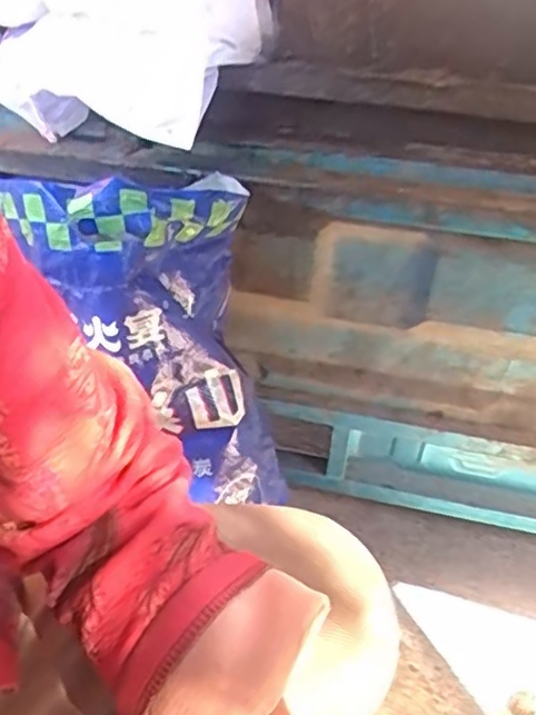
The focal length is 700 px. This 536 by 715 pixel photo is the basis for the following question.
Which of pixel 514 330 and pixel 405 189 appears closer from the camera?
pixel 405 189

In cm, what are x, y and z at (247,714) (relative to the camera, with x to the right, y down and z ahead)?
(-0.8, 14.3, 27.0)

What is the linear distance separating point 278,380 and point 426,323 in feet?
0.650

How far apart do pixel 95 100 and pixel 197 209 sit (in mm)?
152

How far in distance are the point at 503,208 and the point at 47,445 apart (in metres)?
0.539

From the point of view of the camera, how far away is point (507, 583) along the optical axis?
102.0 cm

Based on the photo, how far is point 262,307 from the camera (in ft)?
2.733

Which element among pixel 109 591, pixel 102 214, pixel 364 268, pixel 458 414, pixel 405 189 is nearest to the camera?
pixel 109 591

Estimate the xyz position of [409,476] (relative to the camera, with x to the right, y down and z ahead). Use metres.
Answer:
(0.199, 0.168, 0.989)

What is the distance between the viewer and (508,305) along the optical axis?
2.548ft

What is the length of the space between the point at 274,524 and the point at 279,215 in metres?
0.457

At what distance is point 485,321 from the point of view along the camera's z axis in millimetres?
800

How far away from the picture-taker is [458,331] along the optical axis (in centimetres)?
81.6

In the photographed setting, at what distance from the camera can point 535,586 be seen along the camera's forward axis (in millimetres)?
1005

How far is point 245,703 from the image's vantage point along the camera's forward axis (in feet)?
0.896

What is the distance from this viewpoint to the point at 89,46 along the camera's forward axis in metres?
0.654

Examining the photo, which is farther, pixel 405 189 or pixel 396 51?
pixel 405 189

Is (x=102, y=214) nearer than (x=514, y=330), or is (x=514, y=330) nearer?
(x=102, y=214)

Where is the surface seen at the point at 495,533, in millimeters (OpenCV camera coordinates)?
(329, 255, 1015)

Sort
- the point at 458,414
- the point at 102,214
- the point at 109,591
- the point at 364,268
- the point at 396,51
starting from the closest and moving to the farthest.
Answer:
1. the point at 109,591
2. the point at 396,51
3. the point at 102,214
4. the point at 364,268
5. the point at 458,414

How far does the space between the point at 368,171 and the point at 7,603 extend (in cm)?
51.9

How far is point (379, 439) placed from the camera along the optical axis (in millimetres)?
913

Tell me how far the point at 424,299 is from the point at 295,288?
0.144 meters
